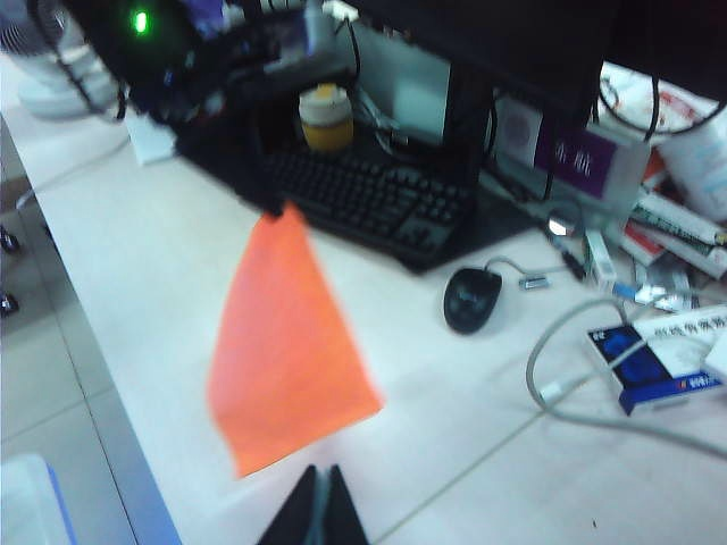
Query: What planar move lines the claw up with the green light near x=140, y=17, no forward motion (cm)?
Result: left: 12.2, up: 5.2
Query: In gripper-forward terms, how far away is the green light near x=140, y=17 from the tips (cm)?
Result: 24.9
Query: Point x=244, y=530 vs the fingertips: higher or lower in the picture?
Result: lower
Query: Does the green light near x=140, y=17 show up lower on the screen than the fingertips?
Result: no
